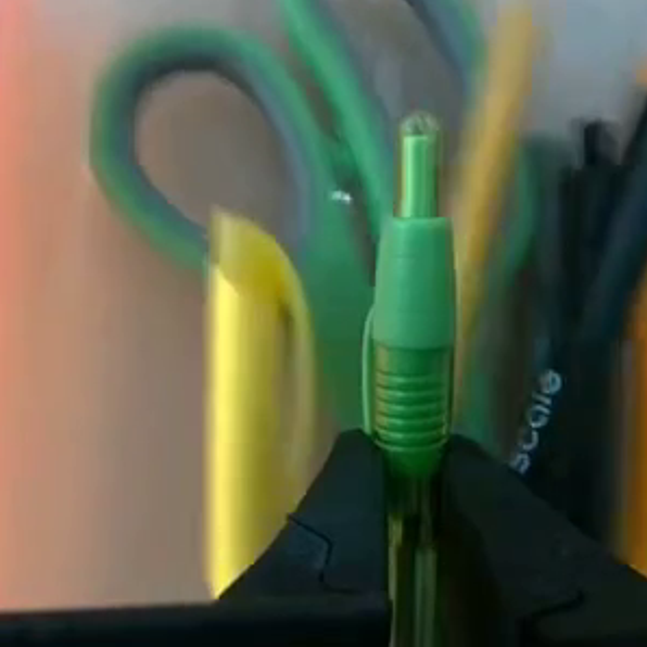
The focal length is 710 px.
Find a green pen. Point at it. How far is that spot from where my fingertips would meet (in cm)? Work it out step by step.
Where the fingertips would meet: pixel (428, 476), depth ≈ 11.0 cm
Green pen: pixel (409, 357), depth ≈ 9.4 cm
Forward = object depth − fingertip depth = 9.4 − 11.0 = -1.6 cm
Right of the fingertips ≈ -0.4 cm
Down from the fingertips ≈ -1.9 cm
Straight-line distance = √(forward² + right² + down²) = √((-1.6)² + (-0.4)² + (-1.9)²) = 2.5 cm
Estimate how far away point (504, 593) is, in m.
0.070
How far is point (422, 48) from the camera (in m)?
0.138
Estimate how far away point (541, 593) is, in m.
0.064
